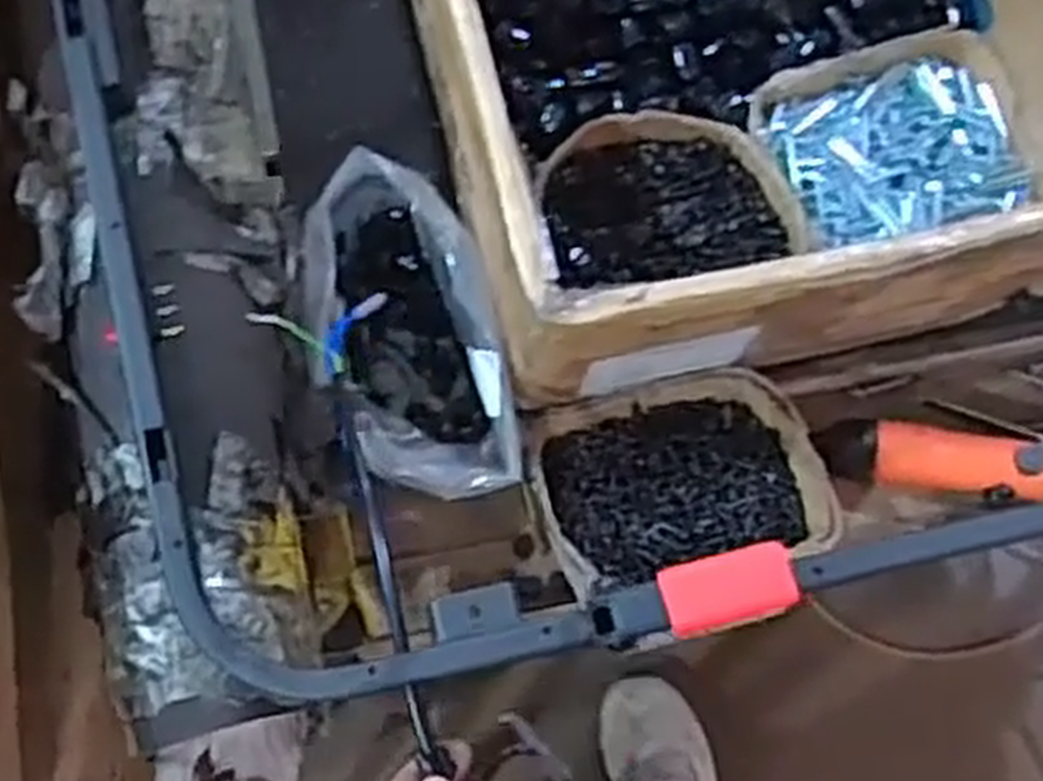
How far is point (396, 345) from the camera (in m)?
0.72
